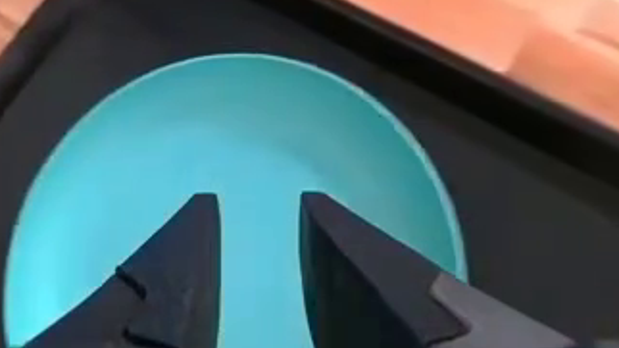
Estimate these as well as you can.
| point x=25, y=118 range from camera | 419 mm |
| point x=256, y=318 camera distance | 359 mm |
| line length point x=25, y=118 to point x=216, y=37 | 148 mm |
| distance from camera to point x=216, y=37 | 415 mm |
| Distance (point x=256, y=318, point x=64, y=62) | 226 mm |
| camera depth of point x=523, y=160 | 366 mm |
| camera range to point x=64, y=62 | 426 mm |
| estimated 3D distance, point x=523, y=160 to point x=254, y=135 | 151 mm |
